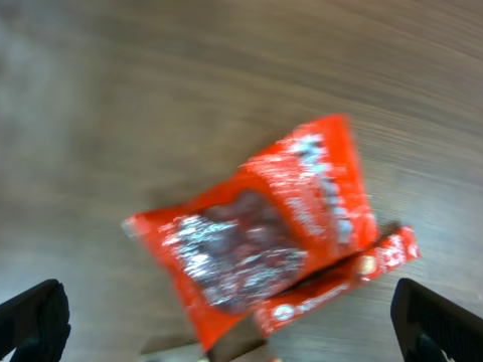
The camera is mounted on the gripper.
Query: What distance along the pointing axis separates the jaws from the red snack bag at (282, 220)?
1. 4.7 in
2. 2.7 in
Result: 1. 4.7 in
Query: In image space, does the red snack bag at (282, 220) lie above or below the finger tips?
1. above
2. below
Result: 1. above
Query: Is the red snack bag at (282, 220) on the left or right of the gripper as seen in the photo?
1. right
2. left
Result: 1. right
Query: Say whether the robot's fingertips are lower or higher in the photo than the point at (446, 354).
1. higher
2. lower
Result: 1. higher
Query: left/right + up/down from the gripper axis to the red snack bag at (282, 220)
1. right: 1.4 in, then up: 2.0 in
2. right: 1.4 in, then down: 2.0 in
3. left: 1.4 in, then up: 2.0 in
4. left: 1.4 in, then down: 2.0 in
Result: 2. right: 1.4 in, then down: 2.0 in
